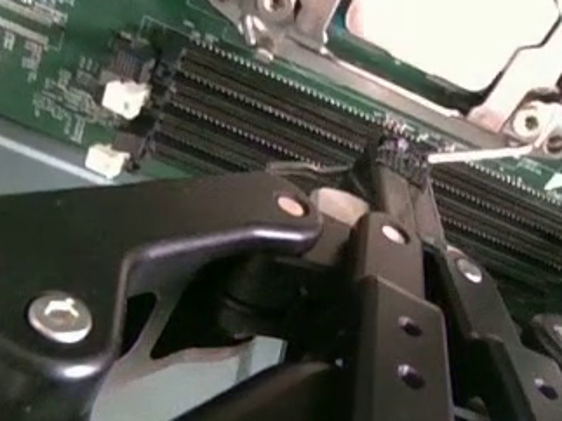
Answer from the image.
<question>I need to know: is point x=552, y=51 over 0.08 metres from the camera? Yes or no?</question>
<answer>yes</answer>
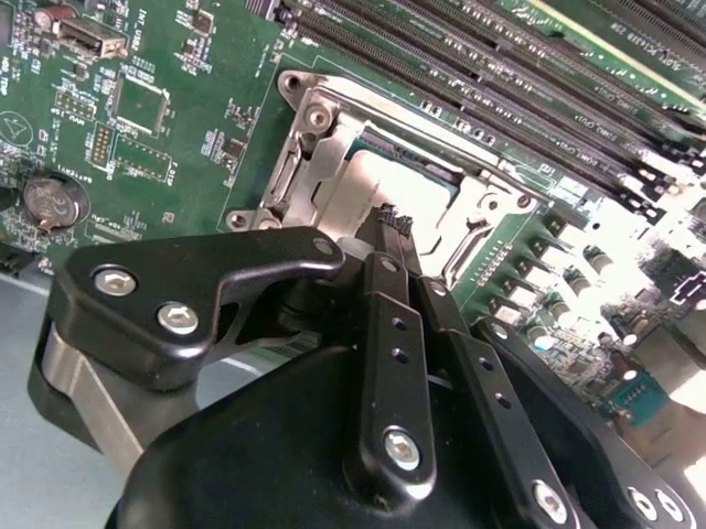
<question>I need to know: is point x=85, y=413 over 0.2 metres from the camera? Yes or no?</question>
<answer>no</answer>
